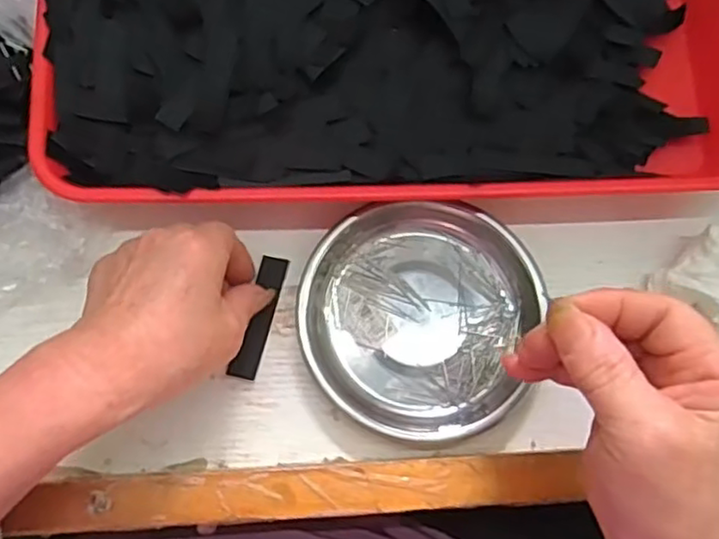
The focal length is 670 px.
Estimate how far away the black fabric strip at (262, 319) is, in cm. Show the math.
Edges: (278, 257), (240, 378)
Actual size: about 7.0 cm
Size in the image = sqrt((278 - 240)^2 + (378 - 257)^2) = 127 px
Distance from the camera = focal length * actual size / size in the image = 670 * 7.0 / 127 = 36.9 cm
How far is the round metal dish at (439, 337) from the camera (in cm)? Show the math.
Edges: (296, 306), (548, 306)
Actual size: about 13.7 cm
Size in the image = 548 - 296 = 252 px
Distance from the camera = focal length * actual size / size in the image = 670 * 13.7 / 252 = 36.4 cm
